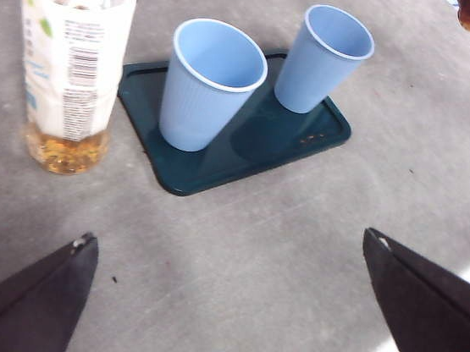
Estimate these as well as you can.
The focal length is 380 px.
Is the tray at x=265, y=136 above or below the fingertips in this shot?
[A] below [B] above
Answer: B
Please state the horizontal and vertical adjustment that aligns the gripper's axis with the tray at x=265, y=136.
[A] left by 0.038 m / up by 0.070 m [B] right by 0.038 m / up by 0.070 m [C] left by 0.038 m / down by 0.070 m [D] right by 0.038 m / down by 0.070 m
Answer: D
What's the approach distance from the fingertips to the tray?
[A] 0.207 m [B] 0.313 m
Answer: B
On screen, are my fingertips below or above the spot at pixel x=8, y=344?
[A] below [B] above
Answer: B
